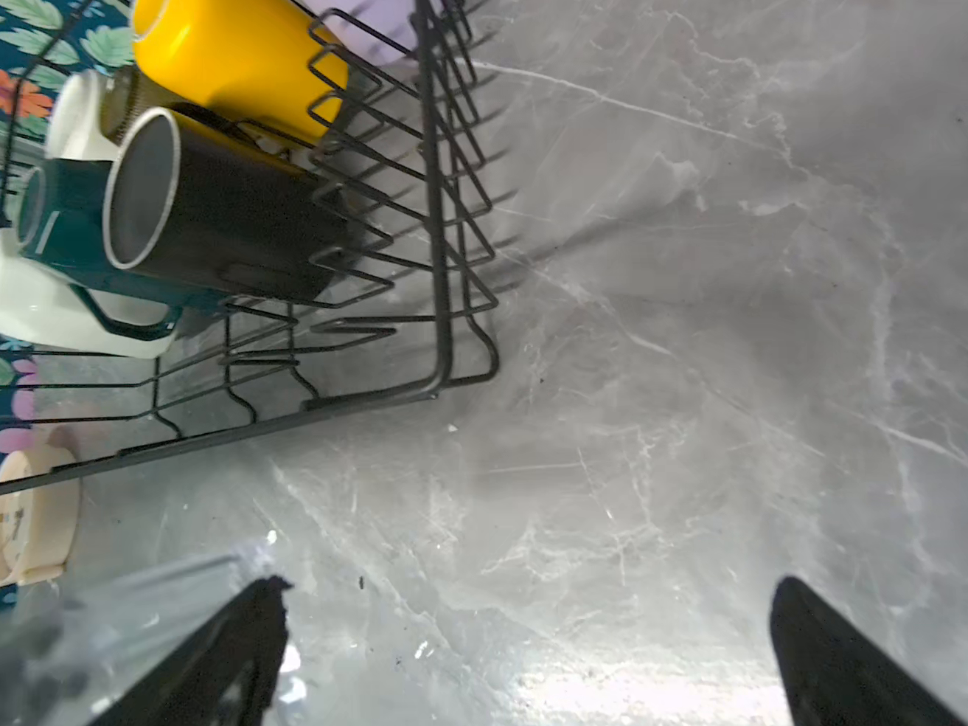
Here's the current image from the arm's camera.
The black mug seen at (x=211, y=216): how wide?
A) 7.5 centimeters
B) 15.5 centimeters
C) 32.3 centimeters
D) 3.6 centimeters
A) 7.5 centimeters

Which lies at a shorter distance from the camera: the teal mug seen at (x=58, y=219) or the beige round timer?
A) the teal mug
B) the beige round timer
A) the teal mug

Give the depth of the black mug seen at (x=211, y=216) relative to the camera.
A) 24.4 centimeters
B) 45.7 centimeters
A) 24.4 centimeters

